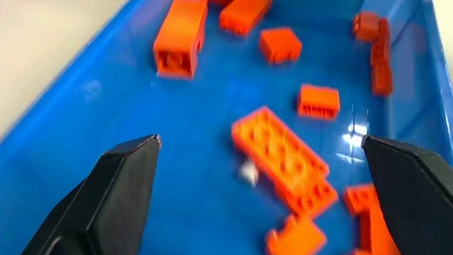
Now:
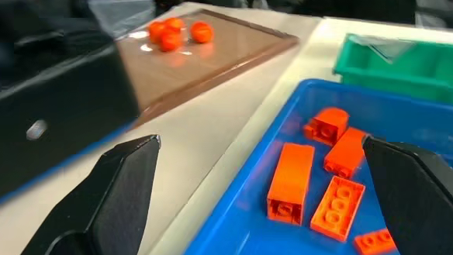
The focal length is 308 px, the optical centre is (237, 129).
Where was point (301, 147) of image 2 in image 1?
[193, 1]
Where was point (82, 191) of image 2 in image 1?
on the gripper
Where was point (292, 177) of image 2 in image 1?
[181, 29]
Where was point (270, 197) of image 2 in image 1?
[157, 48]
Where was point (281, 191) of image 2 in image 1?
[169, 41]
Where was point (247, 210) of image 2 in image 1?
[133, 62]
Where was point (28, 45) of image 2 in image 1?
out of view
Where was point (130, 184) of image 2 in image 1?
on the gripper
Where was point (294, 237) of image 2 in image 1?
[186, 89]
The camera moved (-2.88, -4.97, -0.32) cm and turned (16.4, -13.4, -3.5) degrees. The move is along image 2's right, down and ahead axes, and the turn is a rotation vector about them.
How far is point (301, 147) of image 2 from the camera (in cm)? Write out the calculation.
Match in image 1: (193, 1)
Lens distortion: small
Without the rotation = (193, 1) rotated by (-16.4, 13.4, 3.5) degrees = (271, 96)
Parallax in y = 96 - 147 = -51 px
Pixels from centre = 96 - 129 = -33 px
Depth = (focal length × move down - pixels from centre × move ahead) / parallax = (308 × (-4.97) - (-33) × (-0.32)) / (-51) = (-1530.76 - 10.56) / (-51) = -1541.32 / (-51) = 30.2 cm
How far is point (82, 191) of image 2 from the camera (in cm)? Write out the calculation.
Match in image 1: it moves with the camera, so can't triangulate
Depth by eye ≈ 6.7 cm
